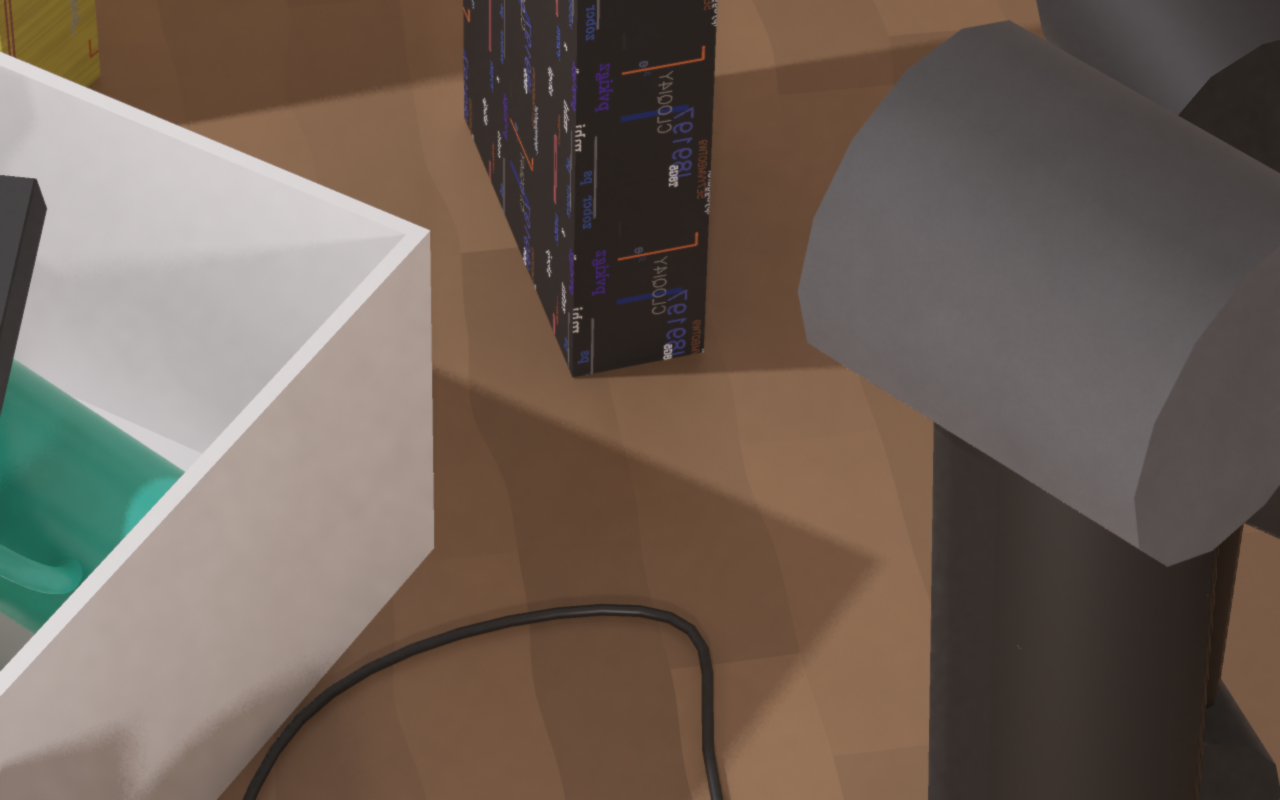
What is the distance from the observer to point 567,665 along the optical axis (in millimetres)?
1943

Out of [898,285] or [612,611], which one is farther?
[612,611]

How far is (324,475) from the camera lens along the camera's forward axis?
186.7cm

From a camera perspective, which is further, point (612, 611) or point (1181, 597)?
point (612, 611)

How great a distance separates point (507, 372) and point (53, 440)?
0.867 ft

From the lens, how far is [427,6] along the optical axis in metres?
2.23

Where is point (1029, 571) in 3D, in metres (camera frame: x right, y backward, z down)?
(0.091, -1.168, 0.040)

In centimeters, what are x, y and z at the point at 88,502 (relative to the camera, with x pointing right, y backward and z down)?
(-20.3, -184.2, 3.8)

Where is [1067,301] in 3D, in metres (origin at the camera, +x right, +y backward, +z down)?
(0.094, -1.096, -0.022)

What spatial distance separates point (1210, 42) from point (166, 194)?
22.33 inches

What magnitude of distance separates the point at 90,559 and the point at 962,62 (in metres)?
0.77

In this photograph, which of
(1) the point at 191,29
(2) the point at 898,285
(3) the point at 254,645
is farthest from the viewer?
(1) the point at 191,29

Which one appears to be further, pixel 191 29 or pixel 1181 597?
pixel 191 29

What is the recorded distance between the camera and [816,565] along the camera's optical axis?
1.98 m

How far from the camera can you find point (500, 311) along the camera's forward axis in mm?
2085

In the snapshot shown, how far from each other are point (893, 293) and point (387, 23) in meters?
1.12

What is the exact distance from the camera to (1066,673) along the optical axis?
46.90 inches

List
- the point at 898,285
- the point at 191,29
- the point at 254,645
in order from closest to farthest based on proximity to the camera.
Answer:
the point at 898,285
the point at 254,645
the point at 191,29

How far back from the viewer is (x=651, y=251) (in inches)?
79.54

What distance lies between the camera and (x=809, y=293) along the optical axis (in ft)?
3.74

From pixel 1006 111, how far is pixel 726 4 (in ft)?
3.67

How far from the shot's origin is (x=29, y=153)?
1956 mm

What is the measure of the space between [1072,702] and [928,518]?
0.81 meters
